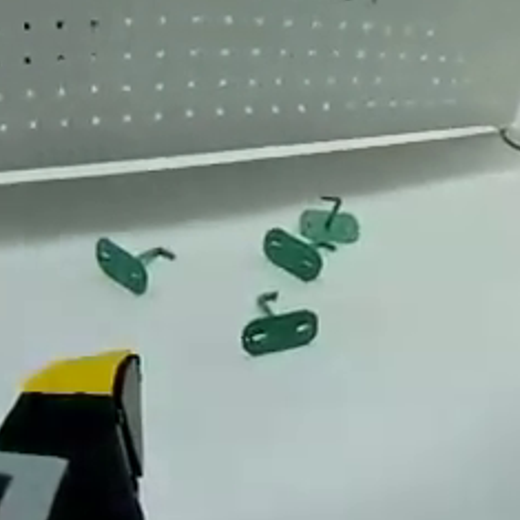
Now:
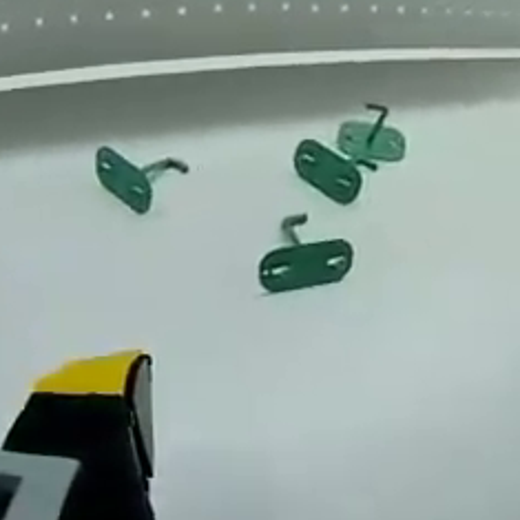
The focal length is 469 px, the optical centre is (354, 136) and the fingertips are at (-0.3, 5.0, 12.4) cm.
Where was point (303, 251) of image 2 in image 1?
[276, 321]
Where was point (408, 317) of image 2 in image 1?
[370, 372]
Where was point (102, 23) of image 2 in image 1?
[90, 126]
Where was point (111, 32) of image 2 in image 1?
[98, 134]
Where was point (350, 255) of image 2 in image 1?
[315, 323]
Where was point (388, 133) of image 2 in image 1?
[343, 219]
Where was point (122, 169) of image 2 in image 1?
[120, 257]
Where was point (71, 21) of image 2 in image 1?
[62, 124]
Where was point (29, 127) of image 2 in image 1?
[29, 219]
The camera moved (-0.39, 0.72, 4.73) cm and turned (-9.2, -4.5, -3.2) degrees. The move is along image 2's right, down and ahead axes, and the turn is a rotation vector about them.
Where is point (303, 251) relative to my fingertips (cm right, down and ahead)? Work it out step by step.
Match in image 1: (276, 321)
Lens distortion: too large to triangulate
Depth ≈ 20.3 cm
Right of the camera ≈ -2.3 cm
Down from the camera ≈ 5.1 cm
From the fingertips = (right, down, depth) - fingertips = (-2.3, 5.1, 20.3) - (-0.3, 5.0, 12.4) = (-2.0, 0.1, 7.9) cm
Would the fingertips close on that exact spot? no
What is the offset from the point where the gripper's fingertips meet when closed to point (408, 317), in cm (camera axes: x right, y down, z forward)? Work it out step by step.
Match in image 1: (370, 372)
Lens distortion: too large to triangulate
Depth ≈ 20.8 cm
Right of the camera ≈ 2.5 cm
Down from the camera ≈ 8.5 cm
From the fingertips = (right, down, depth) - fingertips = (2.5, 8.5, 20.8) - (-0.3, 5.0, 12.4) = (2.8, 3.5, 8.4) cm
Would the fingertips close on that exact spot? no
